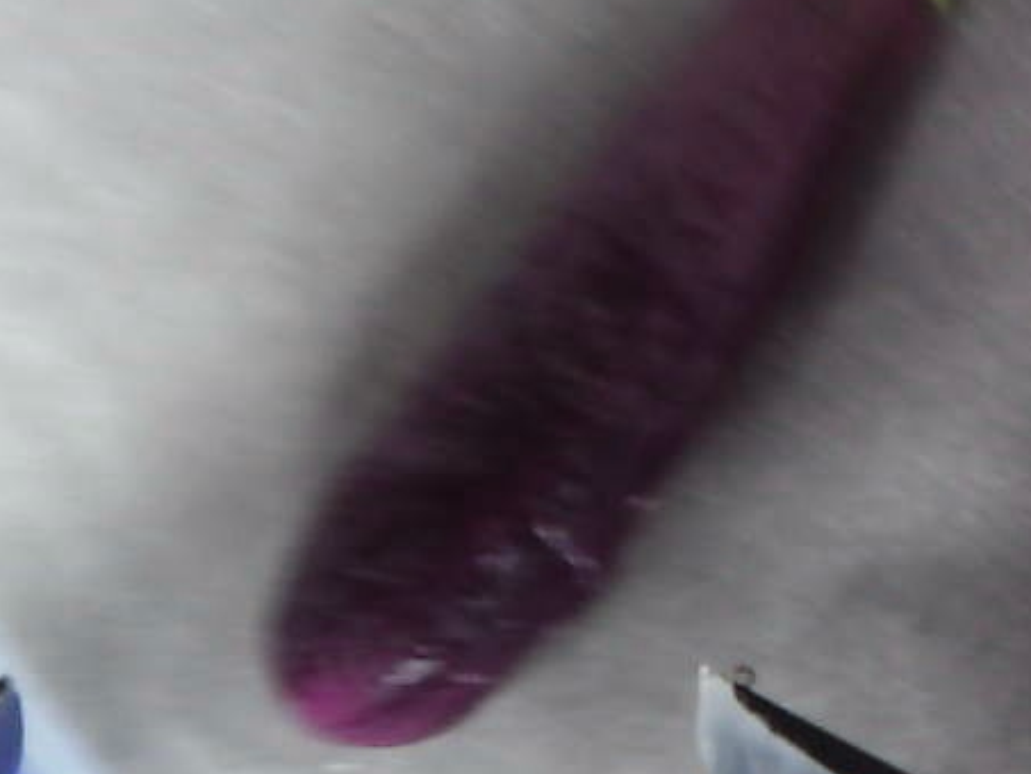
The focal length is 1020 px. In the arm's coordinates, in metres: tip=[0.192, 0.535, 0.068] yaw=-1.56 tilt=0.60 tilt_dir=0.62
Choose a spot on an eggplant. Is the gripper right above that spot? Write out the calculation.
Eggplant: at (474, 527)
Spot straight below the gripper: (418, 694)
Error right in the picture: about 0.009 m
Error up in the picture: about 0.024 m
Picture right, in the arm's axes = (cos(yaw), sin(yaw)) = (cos(-1.56), sin(-1.56)) = (0.011, -1.000)
Picture up, in the arm's axes = (-sin(yaw), cos(yaw)) = (1.000, 0.011)
Move = error right * picture right + error up * picture up = 0.009 * (0.011, -1.000) + 0.024 * (1.000, 0.011) = (0.024, -0.009) m
New position = tip + move = (0.192, 0.535) + (0.024, -0.009) = (0.216, 0.526) m
Length of the move = sqrt(0.024^2 + (-0.009)^2) = 0.026 m
Lined up (within 0.02 m)? 0.026 >= 0.02, so no
